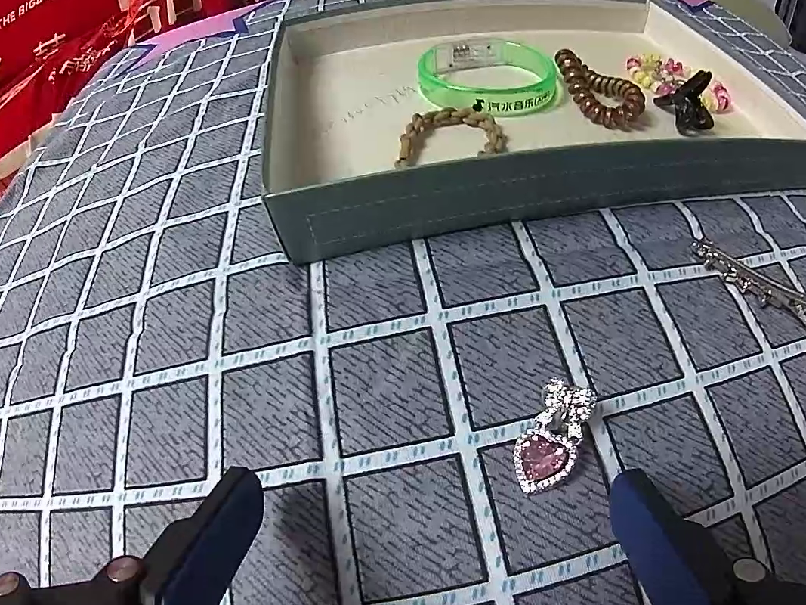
* **the pink heart stone est. width:** 1.3 centimeters.
* **distance from camera to the pink heart stone:** 12.1 centimeters.
